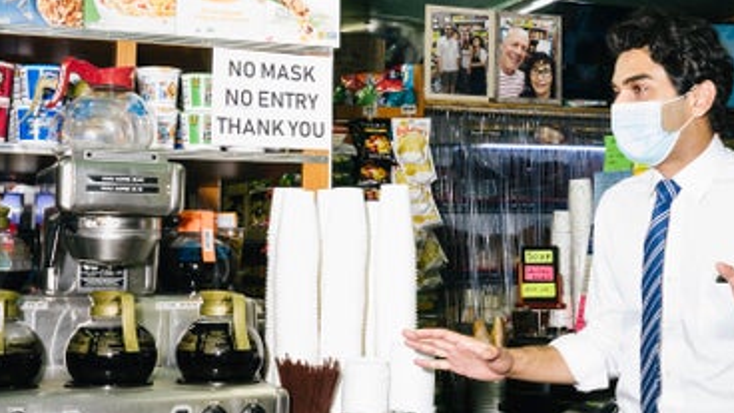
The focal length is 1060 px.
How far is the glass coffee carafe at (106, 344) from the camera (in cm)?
266.6
